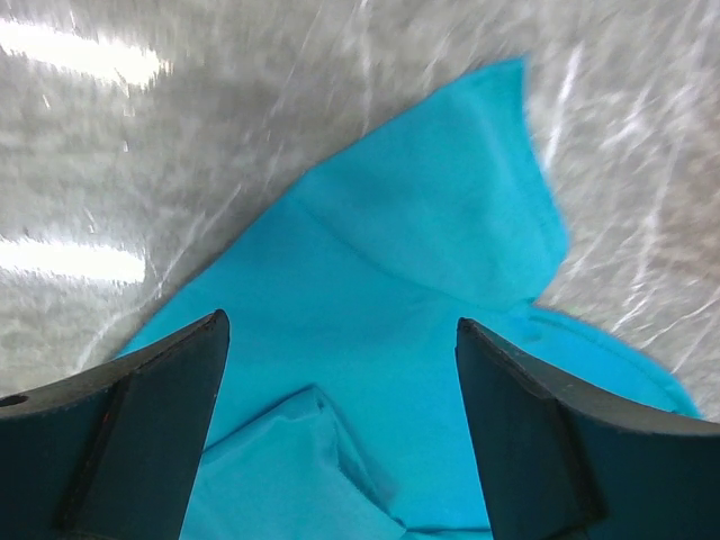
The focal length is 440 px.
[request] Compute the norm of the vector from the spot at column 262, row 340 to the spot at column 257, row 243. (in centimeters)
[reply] 5.6
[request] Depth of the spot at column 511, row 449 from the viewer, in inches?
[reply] 3.8
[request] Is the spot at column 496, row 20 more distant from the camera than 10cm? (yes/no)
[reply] Yes.
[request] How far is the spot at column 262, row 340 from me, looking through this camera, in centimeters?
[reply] 24.5
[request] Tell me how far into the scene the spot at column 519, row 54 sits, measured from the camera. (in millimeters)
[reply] 238
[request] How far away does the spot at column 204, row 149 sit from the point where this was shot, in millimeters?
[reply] 203
